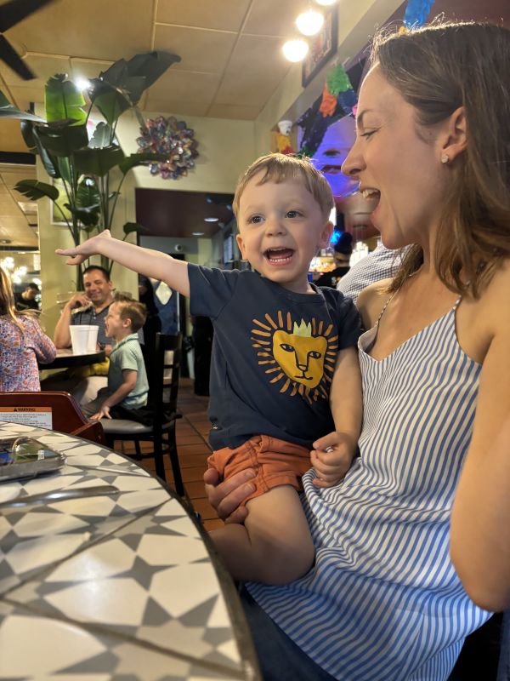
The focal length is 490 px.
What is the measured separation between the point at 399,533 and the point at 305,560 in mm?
175

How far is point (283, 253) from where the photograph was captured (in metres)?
1.20

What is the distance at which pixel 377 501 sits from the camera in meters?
0.74

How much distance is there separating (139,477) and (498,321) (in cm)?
48

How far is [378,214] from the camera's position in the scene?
90cm

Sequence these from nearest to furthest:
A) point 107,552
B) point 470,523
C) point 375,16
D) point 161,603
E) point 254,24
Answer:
point 161,603
point 107,552
point 470,523
point 375,16
point 254,24

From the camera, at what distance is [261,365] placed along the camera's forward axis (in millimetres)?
1098

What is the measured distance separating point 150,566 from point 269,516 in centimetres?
51

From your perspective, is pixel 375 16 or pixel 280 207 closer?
pixel 280 207

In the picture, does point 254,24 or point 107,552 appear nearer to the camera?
point 107,552

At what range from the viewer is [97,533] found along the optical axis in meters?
0.44

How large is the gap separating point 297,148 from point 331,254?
4.03 ft

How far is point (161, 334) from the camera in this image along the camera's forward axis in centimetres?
281

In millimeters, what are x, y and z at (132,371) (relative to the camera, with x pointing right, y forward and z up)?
(-787, 3146, -199)

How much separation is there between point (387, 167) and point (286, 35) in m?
4.16

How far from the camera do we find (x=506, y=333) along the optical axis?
587mm

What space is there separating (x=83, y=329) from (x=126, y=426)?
60cm

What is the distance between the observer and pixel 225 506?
95cm

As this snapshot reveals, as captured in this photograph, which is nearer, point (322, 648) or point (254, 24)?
point (322, 648)

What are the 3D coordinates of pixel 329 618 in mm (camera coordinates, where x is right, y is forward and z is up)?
(106, 701, -396)

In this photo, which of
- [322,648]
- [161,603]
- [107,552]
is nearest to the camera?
[161,603]

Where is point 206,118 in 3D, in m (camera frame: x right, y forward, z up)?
(-0.60, 5.98, 2.70)

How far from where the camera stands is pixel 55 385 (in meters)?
3.24
